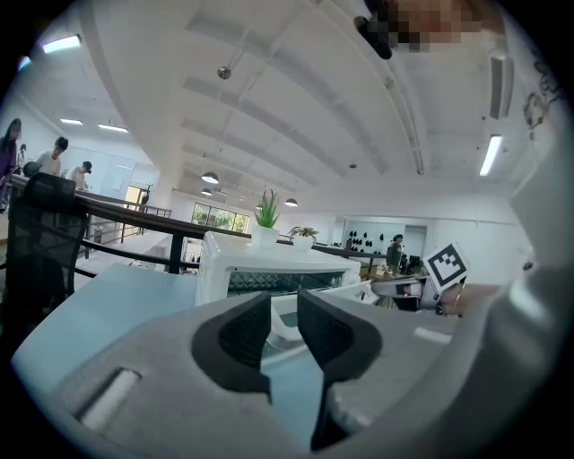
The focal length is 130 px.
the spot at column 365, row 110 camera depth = 1.96 m
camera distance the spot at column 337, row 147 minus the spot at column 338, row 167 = -0.75 m
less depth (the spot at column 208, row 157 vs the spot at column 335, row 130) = the spot at column 335, row 130
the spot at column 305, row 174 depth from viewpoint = 4.80 m
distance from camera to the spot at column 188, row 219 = 5.14 m
